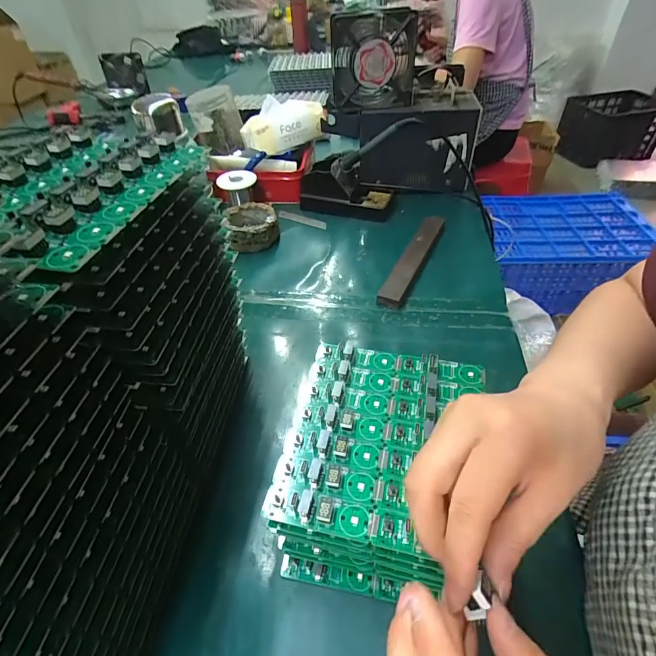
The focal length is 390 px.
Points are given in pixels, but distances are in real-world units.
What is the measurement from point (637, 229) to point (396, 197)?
0.924m

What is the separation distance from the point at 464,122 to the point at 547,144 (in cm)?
175.2

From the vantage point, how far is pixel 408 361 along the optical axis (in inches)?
12.64

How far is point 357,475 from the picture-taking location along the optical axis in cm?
25.6

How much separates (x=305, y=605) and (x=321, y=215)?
534mm

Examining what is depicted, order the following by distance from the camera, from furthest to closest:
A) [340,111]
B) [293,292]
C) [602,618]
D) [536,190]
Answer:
[536,190] → [340,111] → [293,292] → [602,618]

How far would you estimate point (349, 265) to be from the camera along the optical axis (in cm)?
55.4

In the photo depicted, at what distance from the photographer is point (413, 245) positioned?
0.553 m

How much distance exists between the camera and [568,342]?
0.279m

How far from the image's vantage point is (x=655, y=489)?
7.70 inches

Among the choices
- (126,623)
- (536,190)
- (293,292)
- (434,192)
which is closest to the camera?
(126,623)

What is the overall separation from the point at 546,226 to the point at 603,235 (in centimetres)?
15.1

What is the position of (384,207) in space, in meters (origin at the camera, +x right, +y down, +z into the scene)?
(0.092, -0.194, 0.627)

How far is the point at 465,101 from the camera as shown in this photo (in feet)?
2.002

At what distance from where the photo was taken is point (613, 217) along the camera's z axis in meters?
1.198

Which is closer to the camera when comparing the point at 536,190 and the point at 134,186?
the point at 134,186

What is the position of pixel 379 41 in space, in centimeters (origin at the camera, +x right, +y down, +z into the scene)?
(7.0, -39.5, 53.4)

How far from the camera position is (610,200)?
1242mm

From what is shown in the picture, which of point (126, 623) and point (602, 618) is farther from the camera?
point (126, 623)

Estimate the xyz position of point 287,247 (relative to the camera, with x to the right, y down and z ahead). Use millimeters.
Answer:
(-62, -124, 597)

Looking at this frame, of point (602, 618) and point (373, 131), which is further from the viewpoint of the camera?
point (373, 131)

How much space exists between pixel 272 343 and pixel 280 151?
0.390 metres

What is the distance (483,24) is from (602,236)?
2.292 ft
